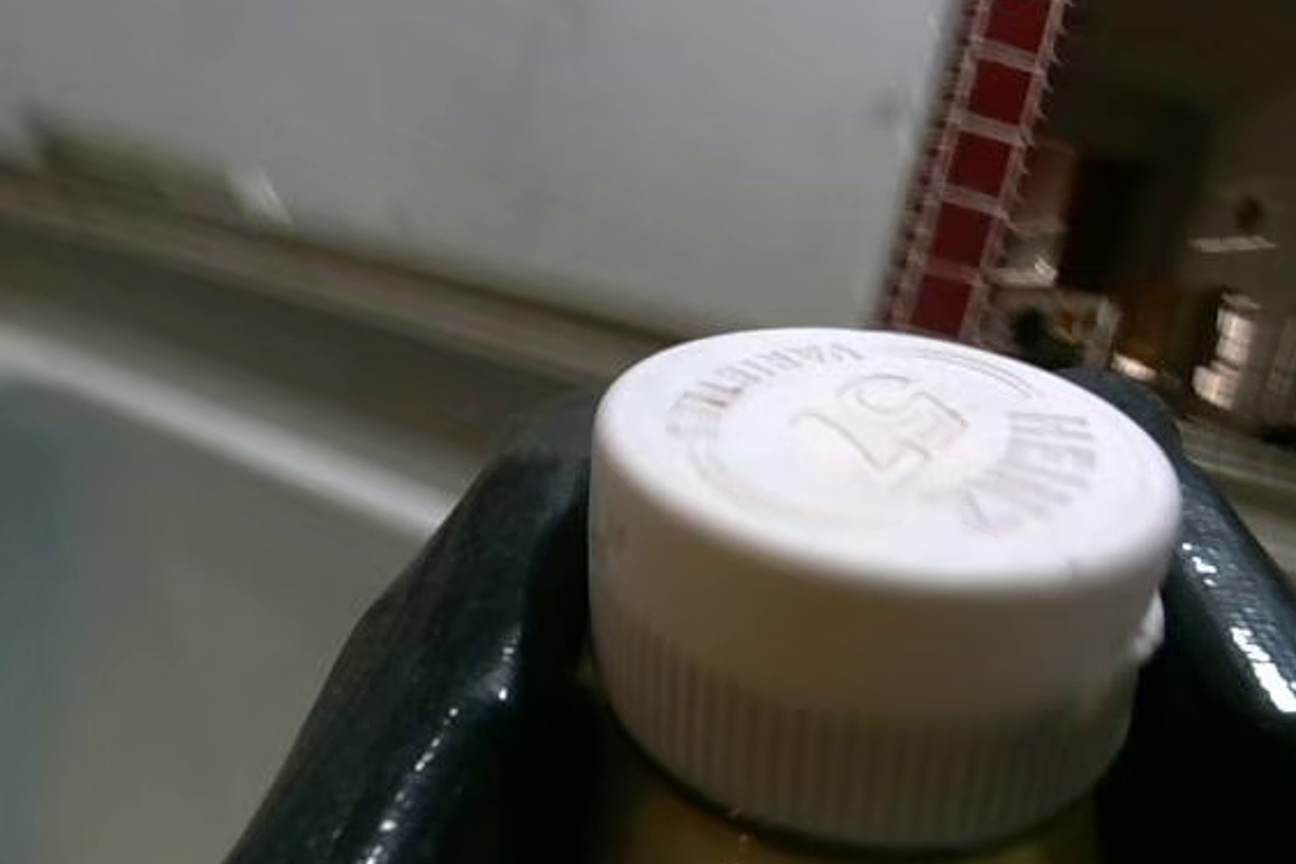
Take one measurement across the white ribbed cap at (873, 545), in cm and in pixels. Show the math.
Real size: about 3.8 cm
Edges: (823, 832), (911, 336)
Size in pixels = sqrt((911 - 823)^2 + (832 - 336)^2) = 504 px
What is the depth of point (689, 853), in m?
0.060
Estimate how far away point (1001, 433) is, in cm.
6.6
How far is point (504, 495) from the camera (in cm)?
6.9
